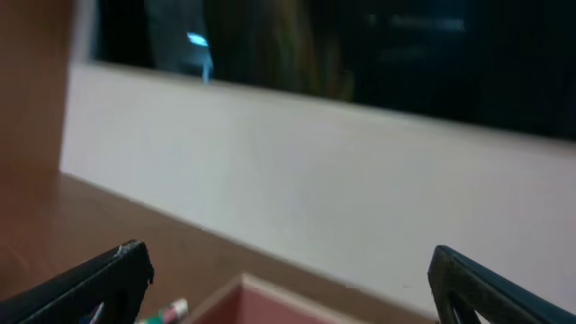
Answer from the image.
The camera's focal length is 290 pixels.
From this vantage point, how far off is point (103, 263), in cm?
That's 8.0 cm.
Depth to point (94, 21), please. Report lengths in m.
0.921 m, roughly.
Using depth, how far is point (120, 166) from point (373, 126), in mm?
approx 725 mm
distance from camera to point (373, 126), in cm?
The camera is 59.3 cm from point (373, 126).
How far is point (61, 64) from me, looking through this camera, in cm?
About 88.9 cm from the camera.
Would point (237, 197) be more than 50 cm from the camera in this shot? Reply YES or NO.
YES
